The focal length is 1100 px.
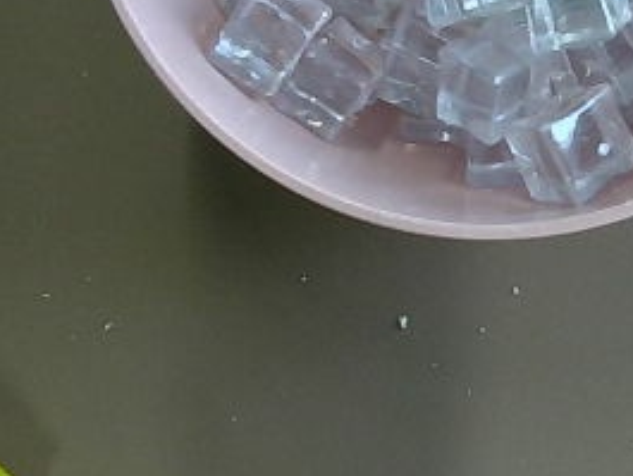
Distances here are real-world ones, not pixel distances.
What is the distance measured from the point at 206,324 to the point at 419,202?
0.399 ft

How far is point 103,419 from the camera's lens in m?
0.380

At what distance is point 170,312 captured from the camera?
37.3 cm

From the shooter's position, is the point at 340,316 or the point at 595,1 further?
the point at 340,316

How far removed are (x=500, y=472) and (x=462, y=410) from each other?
0.023 metres

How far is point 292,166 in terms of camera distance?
267 mm

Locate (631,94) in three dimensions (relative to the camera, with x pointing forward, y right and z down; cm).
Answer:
(26.5, 7.8, -3.5)

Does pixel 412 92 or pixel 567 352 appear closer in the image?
pixel 412 92

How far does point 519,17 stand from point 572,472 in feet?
0.507

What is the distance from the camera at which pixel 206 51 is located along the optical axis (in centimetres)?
29.3

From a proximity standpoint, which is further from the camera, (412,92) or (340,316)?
(340,316)

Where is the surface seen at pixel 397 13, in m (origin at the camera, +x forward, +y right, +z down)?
(0.291, 0.021, -0.059)

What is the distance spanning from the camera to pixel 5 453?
0.389m

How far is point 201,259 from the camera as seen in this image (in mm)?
370

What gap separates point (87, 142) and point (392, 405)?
0.438 feet

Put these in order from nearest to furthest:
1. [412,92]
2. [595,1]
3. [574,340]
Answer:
1. [595,1]
2. [412,92]
3. [574,340]

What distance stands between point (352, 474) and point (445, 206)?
0.126 meters

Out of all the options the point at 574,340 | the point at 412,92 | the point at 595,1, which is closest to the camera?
the point at 595,1

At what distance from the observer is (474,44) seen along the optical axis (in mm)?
267

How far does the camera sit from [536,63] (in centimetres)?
26.1

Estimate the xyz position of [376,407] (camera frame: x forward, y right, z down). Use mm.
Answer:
(357, 19, 55)

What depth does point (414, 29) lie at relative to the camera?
0.948 ft

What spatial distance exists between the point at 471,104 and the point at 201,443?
16.1cm
